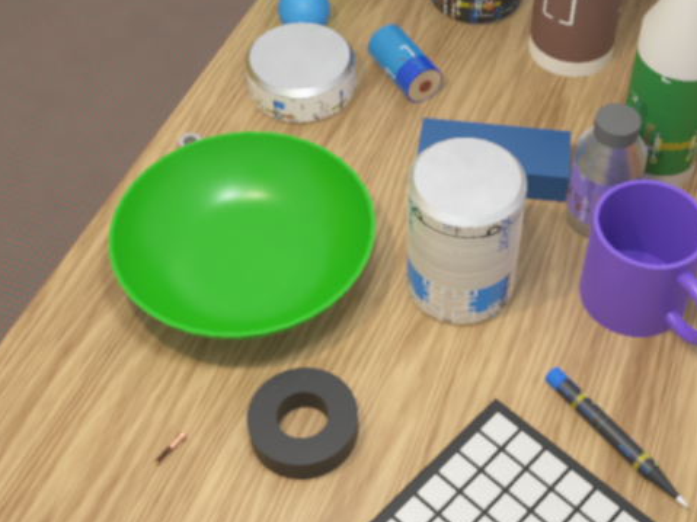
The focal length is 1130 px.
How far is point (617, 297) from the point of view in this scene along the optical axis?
72.3 cm

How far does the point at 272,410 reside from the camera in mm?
703

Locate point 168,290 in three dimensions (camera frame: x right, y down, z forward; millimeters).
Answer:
(-121, 19, 773)

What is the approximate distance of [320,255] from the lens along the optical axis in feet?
2.60

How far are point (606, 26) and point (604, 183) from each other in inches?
7.00

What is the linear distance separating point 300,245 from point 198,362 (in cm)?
11.2

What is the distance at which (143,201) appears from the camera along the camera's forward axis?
79.4 cm

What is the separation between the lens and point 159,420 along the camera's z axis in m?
0.72

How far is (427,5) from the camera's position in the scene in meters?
0.96

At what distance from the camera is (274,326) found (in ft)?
2.44

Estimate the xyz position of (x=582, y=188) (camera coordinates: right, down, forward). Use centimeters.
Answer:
(16.0, -5.0, 76.8)

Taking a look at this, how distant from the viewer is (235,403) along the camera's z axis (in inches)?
28.72

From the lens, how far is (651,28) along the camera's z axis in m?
0.73

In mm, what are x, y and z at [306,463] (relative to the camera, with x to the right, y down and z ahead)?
(-25, 119, 681)

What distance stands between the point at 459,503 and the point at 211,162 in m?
0.31
